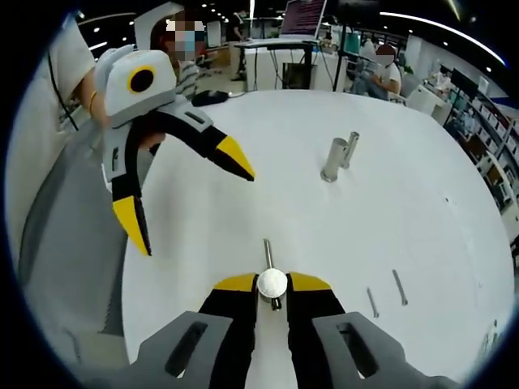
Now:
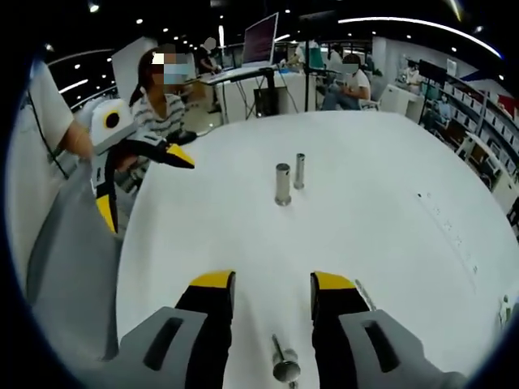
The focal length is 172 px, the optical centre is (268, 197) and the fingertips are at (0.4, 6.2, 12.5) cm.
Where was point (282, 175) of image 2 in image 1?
[338, 150]
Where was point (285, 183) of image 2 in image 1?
[338, 159]
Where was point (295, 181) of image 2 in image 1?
[343, 159]
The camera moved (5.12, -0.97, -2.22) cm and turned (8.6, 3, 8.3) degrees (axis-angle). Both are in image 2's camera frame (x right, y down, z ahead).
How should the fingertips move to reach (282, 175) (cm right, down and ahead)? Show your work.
Same point in image 1: (338, 150)
Lens distortion: too large to triangulate
Depth ≈ 22.9 cm
Right of the camera = (x − centre x) × depth / focal length = (282 − 268) × 22.9 / 172 = 1.9 cm
Down from the camera = (y − centre y) × depth / focal length = (175 − 197) × 22.9 / 172 = -2.9 cm
From the fingertips = (right, down, depth) − fingertips = (1.9, -2.9, 22.9) − (0.4, 6.2, 12.5) = (1.5, -9.1, 10.4) cm
Is that point where the fingertips would close? no
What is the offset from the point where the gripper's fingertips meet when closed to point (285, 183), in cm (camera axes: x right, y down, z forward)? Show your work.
Same point in image 1: (338, 159)
Lens distortion: too large to triangulate
Depth ≈ 23.9 cm
Right of the camera = (x − centre x) × depth / focal length = (285 − 268) × 23.9 / 172 = 2.4 cm
Down from the camera = (y − centre y) × depth / focal length = (183 − 197) × 23.9 / 172 = -1.9 cm
From the fingertips = (right, down, depth) − fingertips = (2.4, -1.9, 23.9) − (0.4, 6.2, 12.5) = (2.0, -8.1, 11.4) cm
Is that point where the fingertips would close? no
